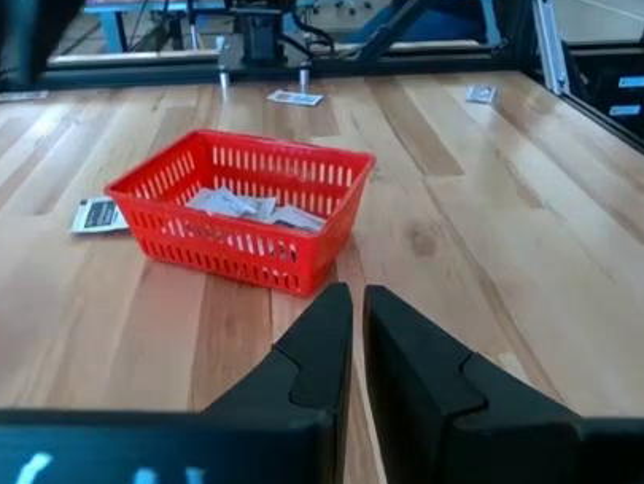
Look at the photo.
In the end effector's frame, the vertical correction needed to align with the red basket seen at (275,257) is 69 millimetres down.
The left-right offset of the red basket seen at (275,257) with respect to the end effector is 36 millimetres to the left.
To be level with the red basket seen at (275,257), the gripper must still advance 186 millimetres.
